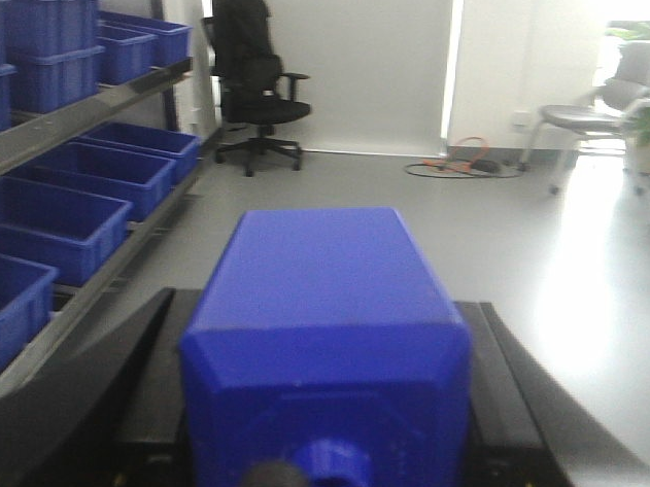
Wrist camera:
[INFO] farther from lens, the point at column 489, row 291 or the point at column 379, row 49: The point at column 379, row 49
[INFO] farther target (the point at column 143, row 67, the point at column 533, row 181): The point at column 533, row 181
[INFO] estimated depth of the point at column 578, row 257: 225 centimetres
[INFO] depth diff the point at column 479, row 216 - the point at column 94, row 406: 258 centimetres
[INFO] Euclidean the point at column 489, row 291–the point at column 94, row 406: 203 centimetres
